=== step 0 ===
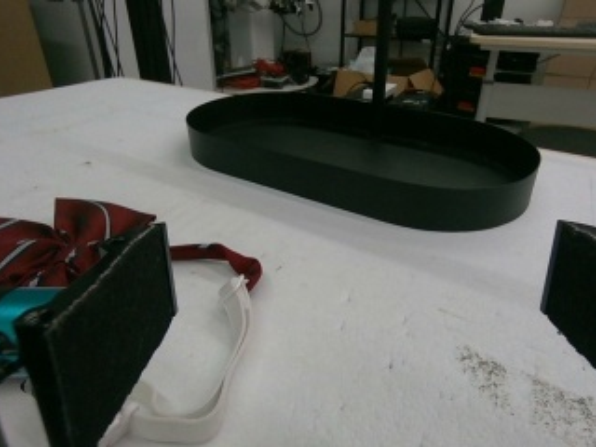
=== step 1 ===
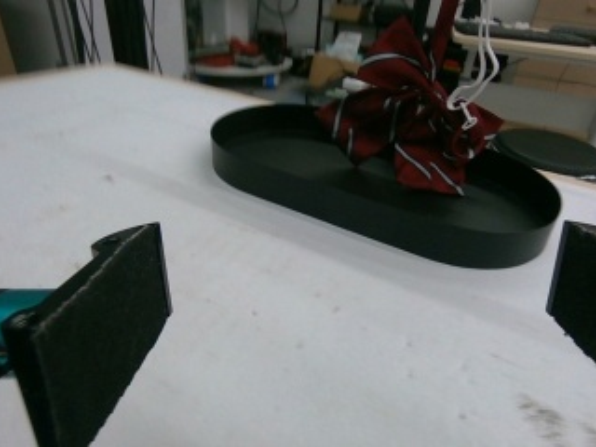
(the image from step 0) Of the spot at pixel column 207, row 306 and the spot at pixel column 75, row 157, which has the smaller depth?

the spot at pixel column 207, row 306

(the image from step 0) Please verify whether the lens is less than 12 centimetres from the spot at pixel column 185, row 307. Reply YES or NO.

NO

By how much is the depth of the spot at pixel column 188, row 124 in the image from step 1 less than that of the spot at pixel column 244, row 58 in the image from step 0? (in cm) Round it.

262 centimetres

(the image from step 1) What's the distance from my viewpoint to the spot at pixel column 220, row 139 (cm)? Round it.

39 centimetres

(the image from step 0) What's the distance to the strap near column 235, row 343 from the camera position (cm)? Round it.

17 centimetres

